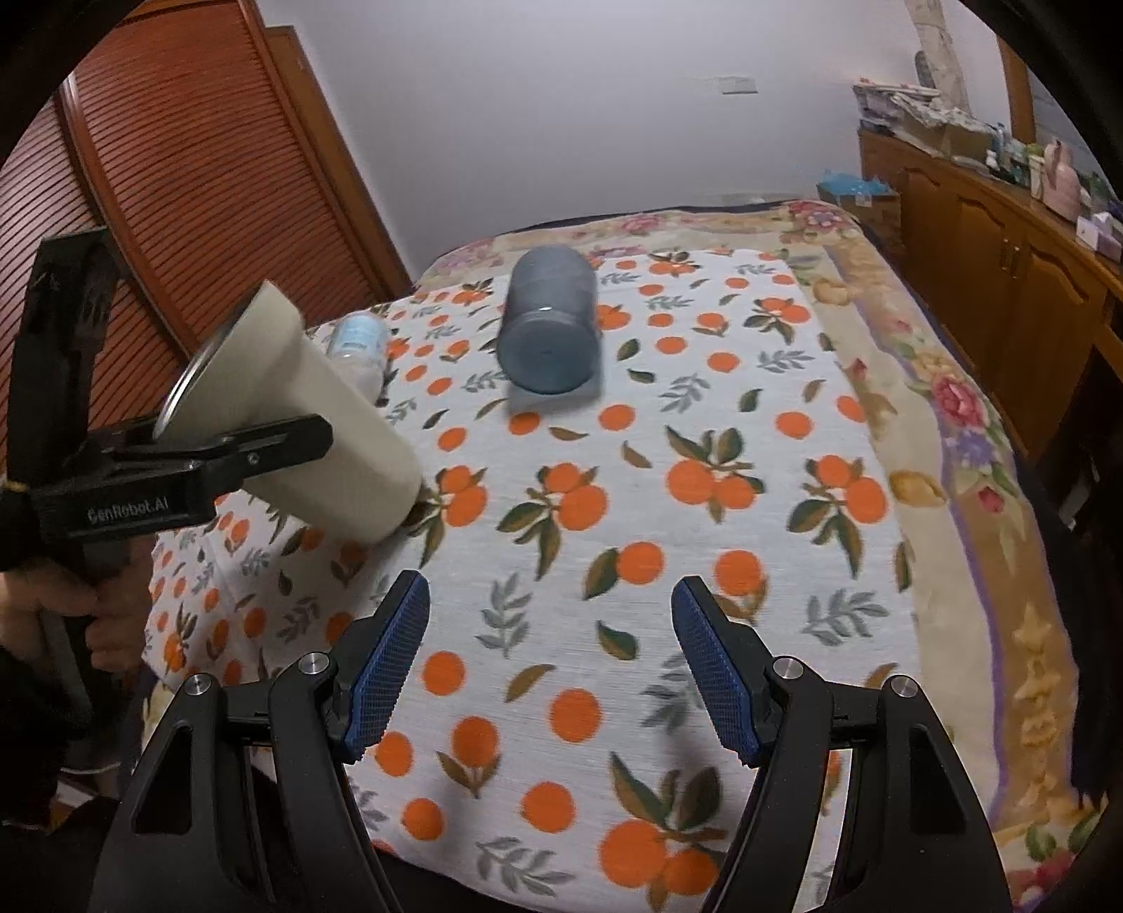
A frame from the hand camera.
Q1. When swapping the cup and the blue tumbler, which object travels toward the right of the frame: the cup or the blue tumbler?
A1. the cup

Q2. After rotating the image a quarter turn to the left, would the blue tumbler sit above or below the cup?
A2. above

